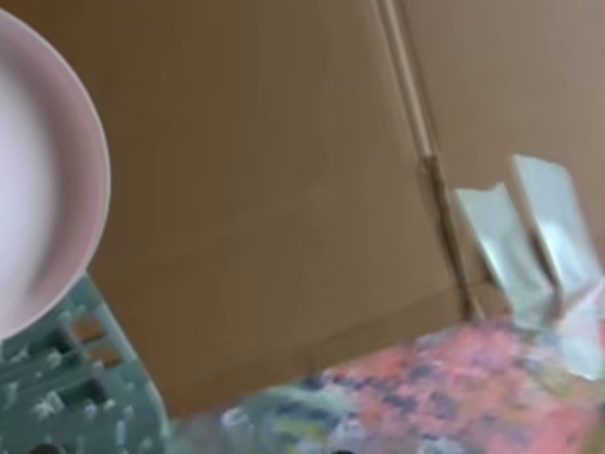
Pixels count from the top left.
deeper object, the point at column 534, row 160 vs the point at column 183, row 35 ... the point at column 534, row 160
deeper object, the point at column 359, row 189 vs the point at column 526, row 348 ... the point at column 526, row 348
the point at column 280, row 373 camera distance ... 30.9 inches
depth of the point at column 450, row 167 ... 28.3 inches
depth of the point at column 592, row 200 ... 30.2 inches
